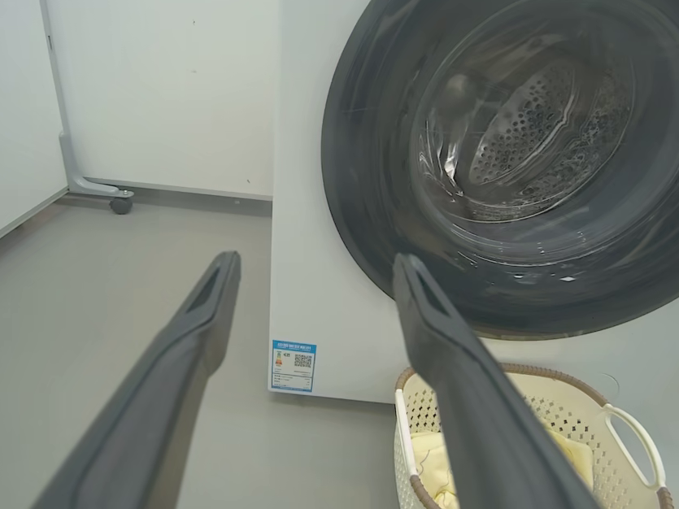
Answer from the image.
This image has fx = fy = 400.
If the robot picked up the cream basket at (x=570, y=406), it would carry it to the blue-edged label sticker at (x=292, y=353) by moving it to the left in the frame.
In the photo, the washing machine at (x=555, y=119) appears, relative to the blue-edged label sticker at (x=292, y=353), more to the right.
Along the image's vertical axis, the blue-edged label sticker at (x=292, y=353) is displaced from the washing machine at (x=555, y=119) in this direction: down.
